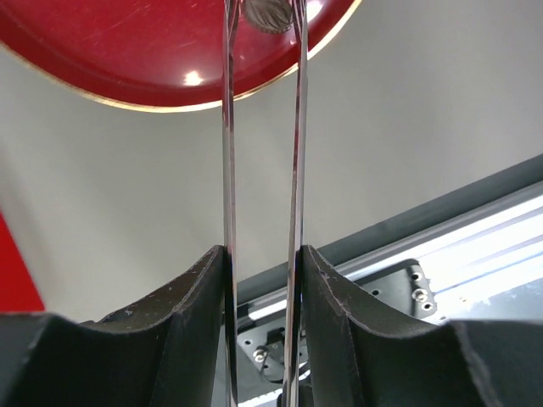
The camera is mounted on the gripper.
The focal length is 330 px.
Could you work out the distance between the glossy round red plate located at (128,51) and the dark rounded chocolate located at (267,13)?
Approx. 10.1cm.
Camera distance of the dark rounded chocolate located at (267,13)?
Approx. 21.6cm.
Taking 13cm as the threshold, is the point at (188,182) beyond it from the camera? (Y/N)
Y.
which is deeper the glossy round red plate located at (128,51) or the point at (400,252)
The point at (400,252).
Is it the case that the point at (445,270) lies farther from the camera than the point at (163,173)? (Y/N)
Y.
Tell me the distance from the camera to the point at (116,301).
Approx. 33.5cm.
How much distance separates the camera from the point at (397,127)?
Approx. 26.4cm.
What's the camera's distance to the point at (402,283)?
Approx. 32.0cm.
